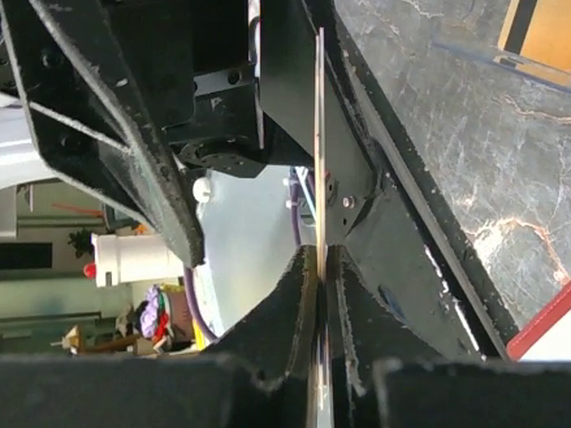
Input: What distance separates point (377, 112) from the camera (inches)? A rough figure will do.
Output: Point (377, 112) sits about 18 in away.
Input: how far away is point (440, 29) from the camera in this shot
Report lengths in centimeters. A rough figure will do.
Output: Approximately 37 cm.
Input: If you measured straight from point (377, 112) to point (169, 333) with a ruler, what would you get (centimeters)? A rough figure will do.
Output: 340 cm
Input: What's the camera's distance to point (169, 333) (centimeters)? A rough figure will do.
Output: Looks like 365 cm.
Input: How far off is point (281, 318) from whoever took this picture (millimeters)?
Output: The depth is 94 mm.
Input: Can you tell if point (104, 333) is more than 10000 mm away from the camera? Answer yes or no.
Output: no
